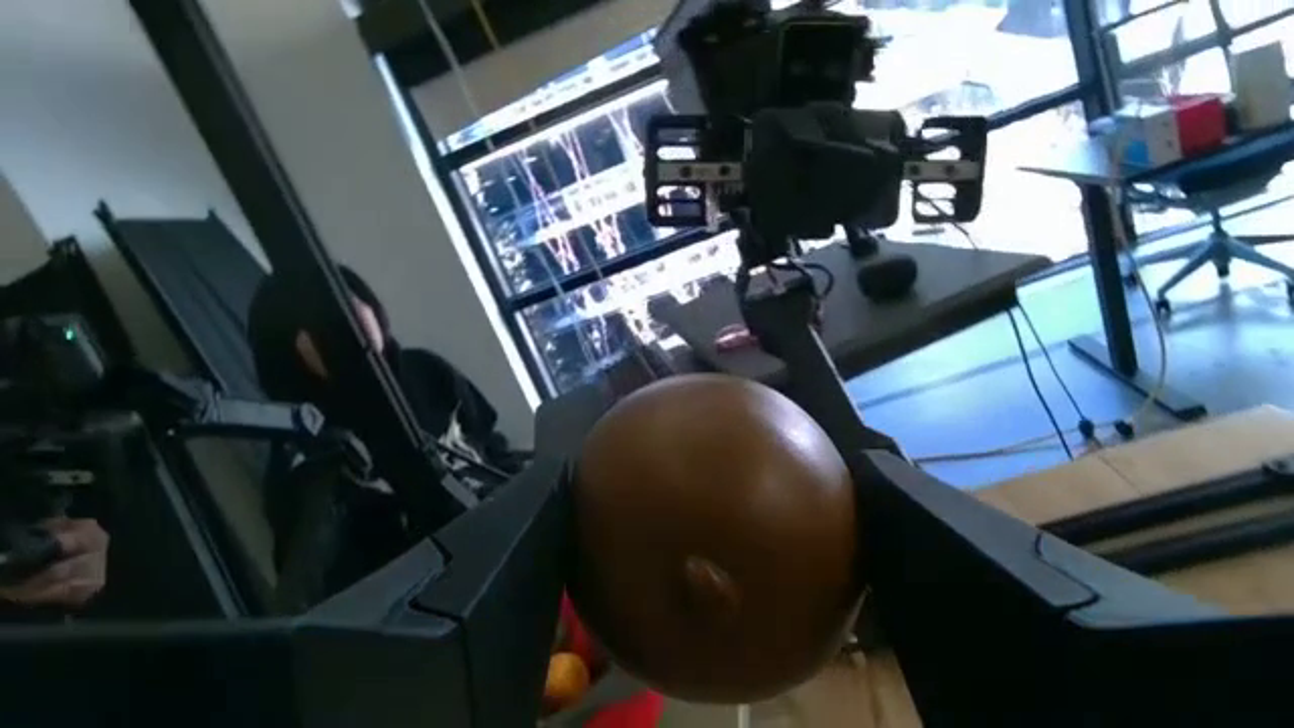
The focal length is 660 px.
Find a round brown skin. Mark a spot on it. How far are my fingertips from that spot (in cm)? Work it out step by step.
Where the fingertips would meet: at (723, 475), depth: about 10.9 cm
Round brown skin: at (716, 593), depth: about 8.6 cm
Forward = object depth - fingertip depth = 8.6 - 10.9 = -2.3 cm
Right of the fingertips: about -0.3 cm
Down from the fingertips: about 1.2 cm
Total distance = sqrt(forward^2 + right^2 + down^2) = sqrt((-2.3)^2 + (-0.3)^2 + 1.2^2) = 2.6 cm
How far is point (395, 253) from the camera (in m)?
3.276
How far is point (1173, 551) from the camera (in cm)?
52.1
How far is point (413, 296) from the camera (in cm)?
333.6
